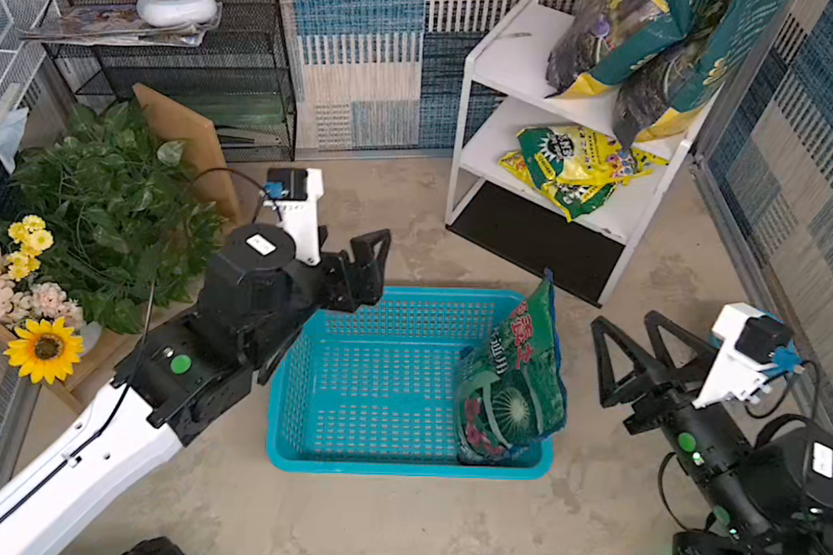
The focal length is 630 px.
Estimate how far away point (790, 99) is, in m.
1.012
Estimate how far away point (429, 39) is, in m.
1.081
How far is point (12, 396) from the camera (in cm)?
97.8
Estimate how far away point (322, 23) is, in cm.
105.4
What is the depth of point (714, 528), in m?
0.528
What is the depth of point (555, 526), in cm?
81.6
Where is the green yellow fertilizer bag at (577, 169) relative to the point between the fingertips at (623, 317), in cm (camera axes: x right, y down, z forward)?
4.2, -16.4, 27.6
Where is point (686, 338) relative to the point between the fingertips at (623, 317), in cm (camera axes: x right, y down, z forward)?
5.8, 1.9, -1.0
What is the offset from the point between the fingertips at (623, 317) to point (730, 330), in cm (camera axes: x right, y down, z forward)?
5.1, -0.6, -9.8
